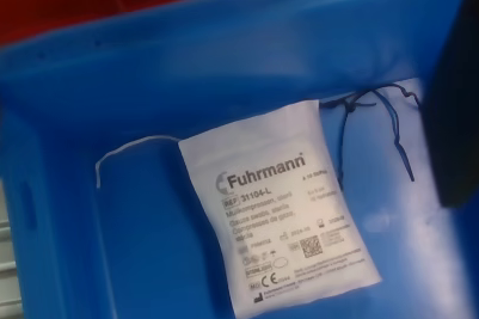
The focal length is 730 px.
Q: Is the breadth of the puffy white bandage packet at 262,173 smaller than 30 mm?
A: No
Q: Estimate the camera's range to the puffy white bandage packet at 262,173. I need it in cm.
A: 32.0 cm
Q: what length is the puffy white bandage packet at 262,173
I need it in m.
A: 0.085 m
